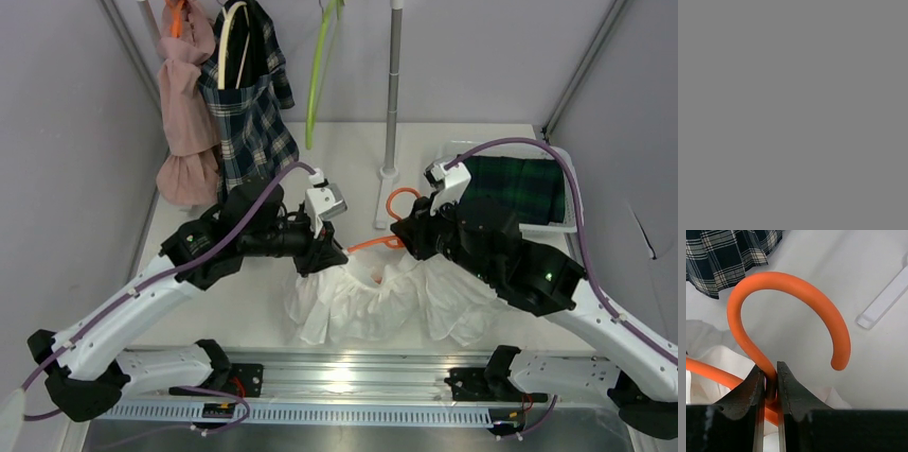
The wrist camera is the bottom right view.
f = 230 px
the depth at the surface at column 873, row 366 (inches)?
18.4 inches.
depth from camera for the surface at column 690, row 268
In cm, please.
39.8 centimeters.
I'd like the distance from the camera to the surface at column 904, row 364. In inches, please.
18.2 inches.
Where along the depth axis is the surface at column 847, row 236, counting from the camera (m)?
0.581 meters.
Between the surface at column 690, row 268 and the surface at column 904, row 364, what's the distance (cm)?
44.0 centimeters.
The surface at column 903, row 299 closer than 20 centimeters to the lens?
No.
